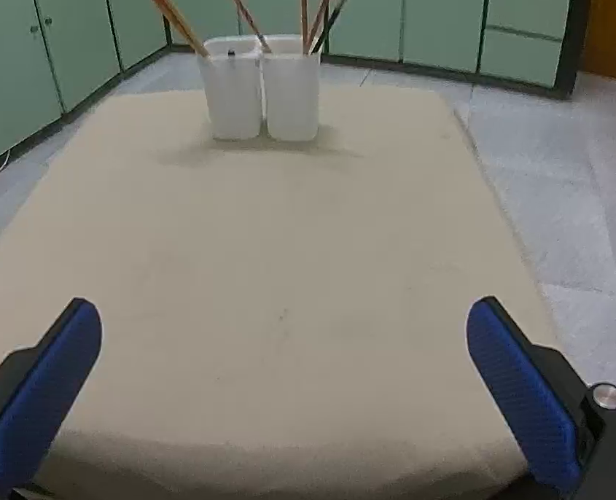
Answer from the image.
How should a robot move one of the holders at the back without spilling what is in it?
Grip its sides gently and keep it upright.
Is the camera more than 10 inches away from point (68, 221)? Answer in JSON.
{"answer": true}
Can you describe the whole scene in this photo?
A table with a beige cover stands in a room with a pale grey floor and green cabinets. Two white containers holding thin sticks or brushes sit together at the far side of the table. A pair of blue-padded gripper fingers reaches in from the lower left and right.
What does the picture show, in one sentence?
A robot gripper's view over a mostly empty covered surface, with a pair of white holders full of slender sticks at the far end.
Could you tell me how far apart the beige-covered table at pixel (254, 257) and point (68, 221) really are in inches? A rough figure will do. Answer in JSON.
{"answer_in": 9}
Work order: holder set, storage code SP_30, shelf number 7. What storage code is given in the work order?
The storage code is SP_30.
